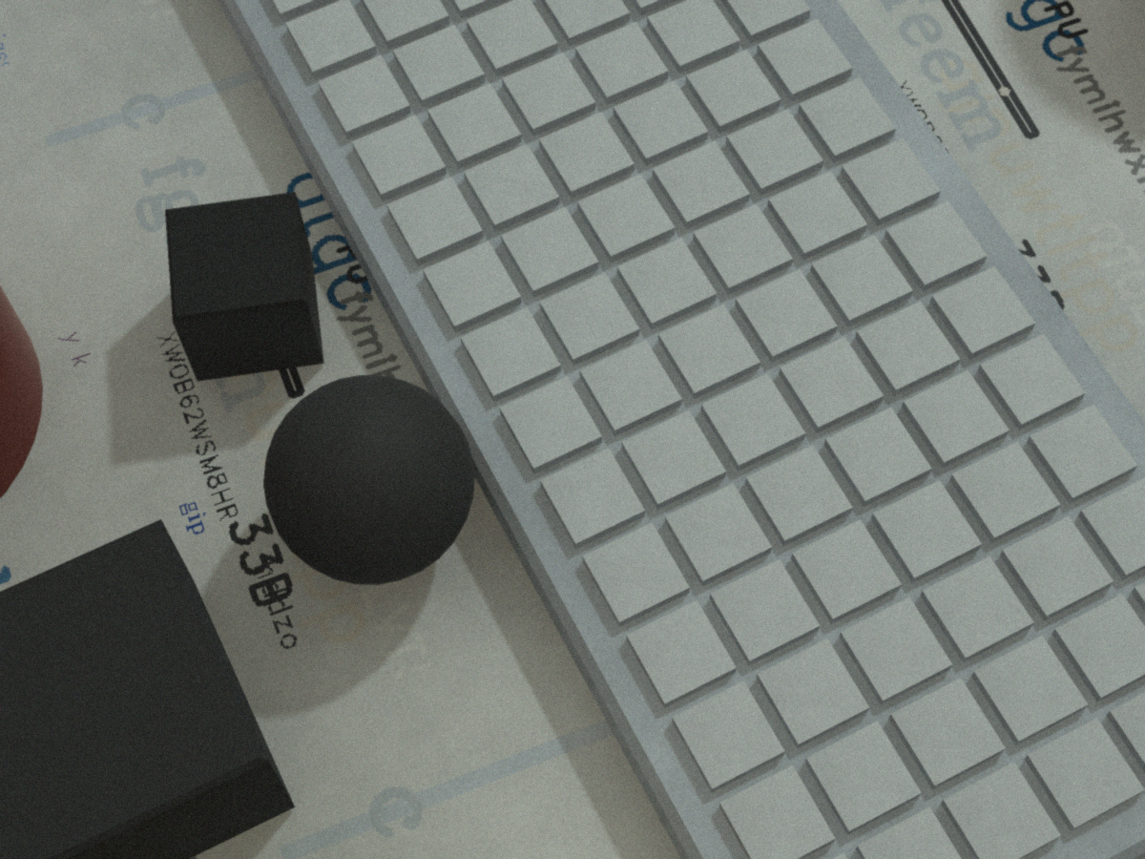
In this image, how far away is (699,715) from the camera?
0.36m

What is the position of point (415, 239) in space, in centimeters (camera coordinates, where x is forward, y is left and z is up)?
(40.9, 3.5, 4.2)

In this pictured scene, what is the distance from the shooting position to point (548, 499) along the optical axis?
1.262 feet

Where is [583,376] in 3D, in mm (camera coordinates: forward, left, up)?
(394, -2, 11)

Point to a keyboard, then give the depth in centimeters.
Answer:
(753, 410), 39.0 centimeters

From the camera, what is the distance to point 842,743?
14.10 inches

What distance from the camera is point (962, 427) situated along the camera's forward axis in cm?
38.8

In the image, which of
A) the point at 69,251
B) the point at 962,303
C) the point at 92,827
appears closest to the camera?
the point at 92,827

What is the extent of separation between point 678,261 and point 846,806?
12.4cm

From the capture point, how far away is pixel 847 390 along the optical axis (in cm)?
39.2

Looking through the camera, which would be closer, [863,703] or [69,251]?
[863,703]

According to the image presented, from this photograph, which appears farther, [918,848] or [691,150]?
[691,150]

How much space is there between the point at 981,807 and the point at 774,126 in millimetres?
160

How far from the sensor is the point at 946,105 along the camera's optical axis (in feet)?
1.46

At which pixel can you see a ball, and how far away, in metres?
(368, 479), 0.358 metres

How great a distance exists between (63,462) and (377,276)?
0.261 feet

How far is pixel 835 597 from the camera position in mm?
371

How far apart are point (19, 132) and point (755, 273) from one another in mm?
180

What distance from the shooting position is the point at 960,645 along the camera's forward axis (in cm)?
36.7
